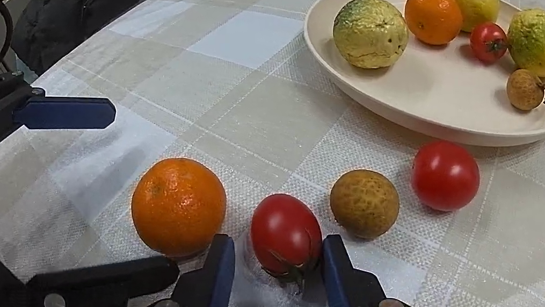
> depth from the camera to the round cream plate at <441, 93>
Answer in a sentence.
In this image, the depth of the round cream plate at <441, 93> is roughly 177 mm.
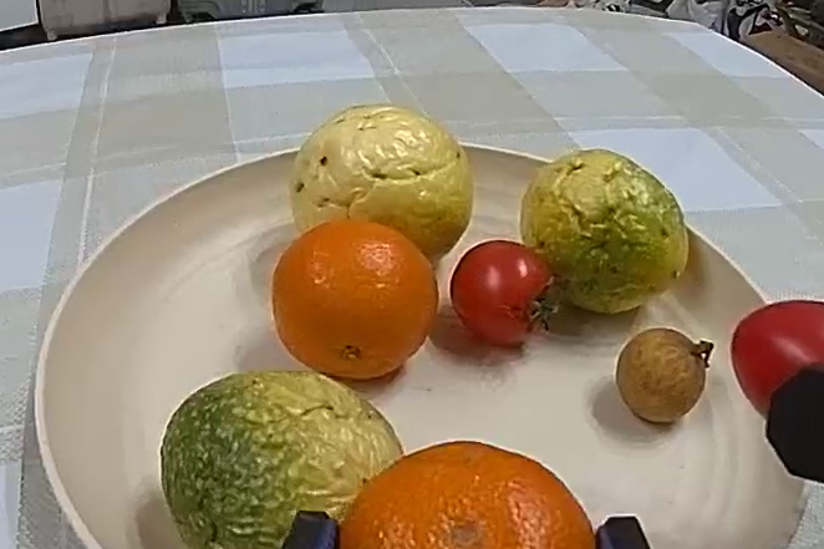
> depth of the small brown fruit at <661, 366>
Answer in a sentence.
In this image, the depth of the small brown fruit at <661, 366> is roughly 189 mm.
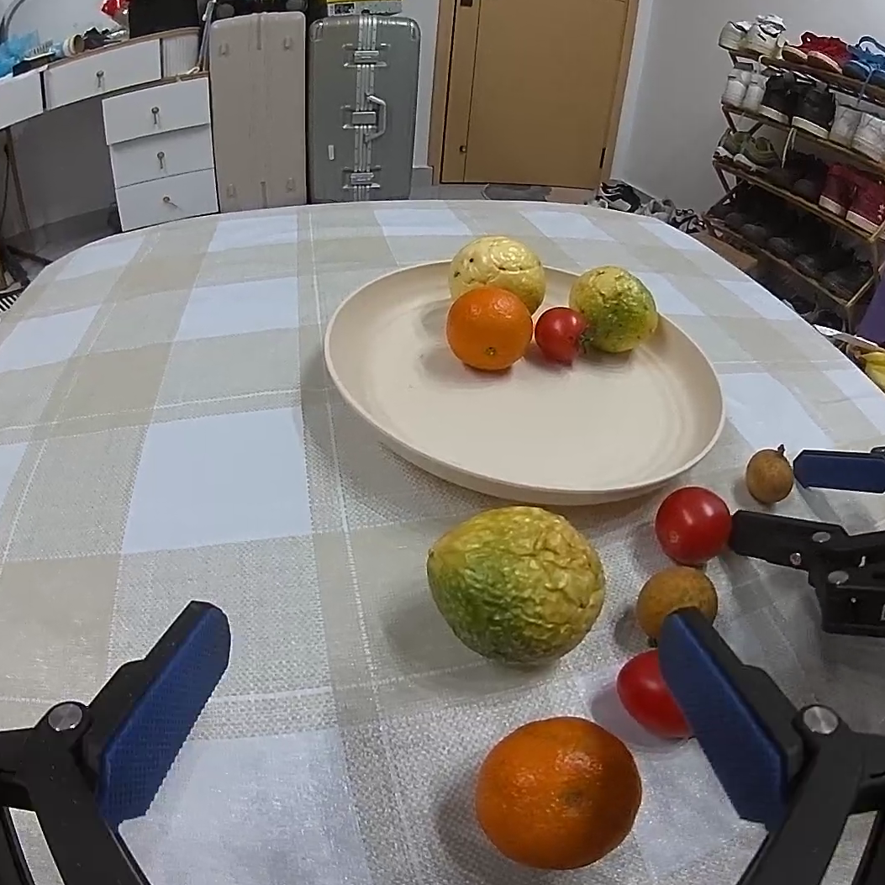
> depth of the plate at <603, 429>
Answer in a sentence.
In this image, the depth of the plate at <603, 429> is roughly 236 mm.
